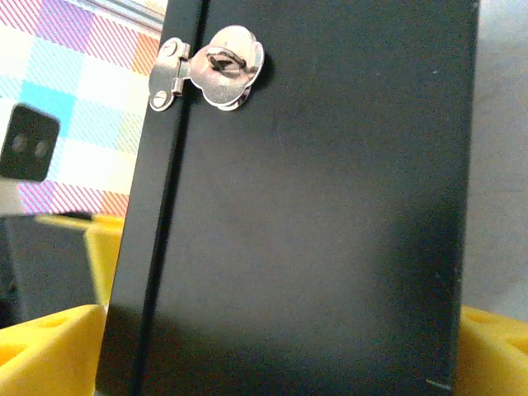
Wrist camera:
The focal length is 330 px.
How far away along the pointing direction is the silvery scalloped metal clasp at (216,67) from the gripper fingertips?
roughly 1.0 inches
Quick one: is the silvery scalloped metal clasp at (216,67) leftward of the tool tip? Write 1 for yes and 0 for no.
1
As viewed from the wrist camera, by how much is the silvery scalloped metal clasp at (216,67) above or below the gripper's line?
up: 2.6 inches
